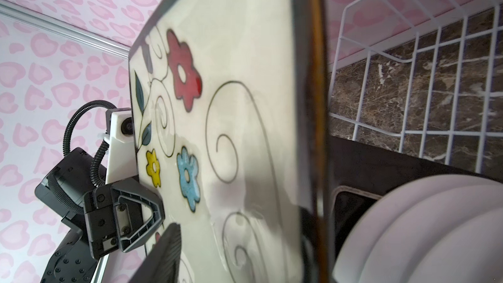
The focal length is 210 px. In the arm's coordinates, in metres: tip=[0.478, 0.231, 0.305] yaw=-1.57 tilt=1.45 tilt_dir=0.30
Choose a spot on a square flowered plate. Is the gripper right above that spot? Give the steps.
Square flowered plate: pixel (227, 62)
Going straight down, the gripper lands at: (410, 263)
Error right in the picture ≈ 0.058 m (as if seen from straight overhead; perspective puts the point's pixel left of the landing spot)
Error up in the picture ≈ 0.031 m
Picture right, in the arm's axes = (cos(yaw), sin(yaw)) = (cos(-1.57), sin(-1.57)) = (0.001, -1.000)
Picture up, in the arm's axes = (-sin(yaw), cos(yaw)) = (1.000, 0.001)
Move = error right · picture right + error up · picture up = 0.058 · (0.001, -1.000) + 0.031 · (1.000, 0.001) = (0.031, -0.058) m
Target = tip + move = (0.478, 0.231) + (0.031, -0.058) = (0.509, 0.173) m
Distance to move = √(0.031² + (-0.058)²) = 0.066 m
Lined up (within 0.02 m)? 0.066 ≥ 0.02, so no
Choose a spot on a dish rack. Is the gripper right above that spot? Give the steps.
Dish rack: pixel (453, 41)
Going straight down, the gripper lands at: (410, 263)
Error right in the picture ≈ 0.089 m
Error up in the picture ≈ 0.232 m
Picture right, in the arm's axes = (cos(yaw), sin(yaw)) = (cos(-1.57), sin(-1.57)) = (0.001, -1.000)
Picture up, in the arm's axes = (-sin(yaw), cos(yaw)) = (1.000, 0.001)
Move = error right · picture right + error up · picture up = 0.089 · (0.001, -1.000) + 0.232 · (1.000, 0.001) = (0.232, -0.089) m
Target = tip + move = (0.478, 0.231) + (0.232, -0.089) = (0.710, 0.142) m
Distance to move = √(0.232² + (-0.089)²) = 0.248 m
Lined up (within 0.02 m)? 0.248 ≥ 0.02, so no
